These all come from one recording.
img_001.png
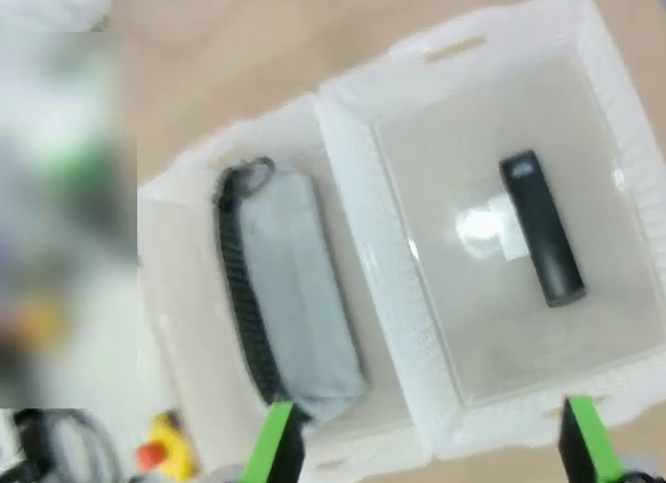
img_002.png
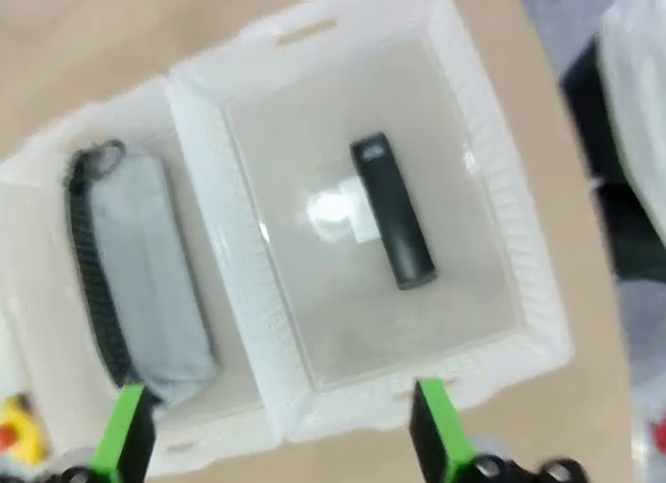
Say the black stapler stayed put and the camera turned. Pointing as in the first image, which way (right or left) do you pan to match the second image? right
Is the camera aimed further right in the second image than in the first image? yes
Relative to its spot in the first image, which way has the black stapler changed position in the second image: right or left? left
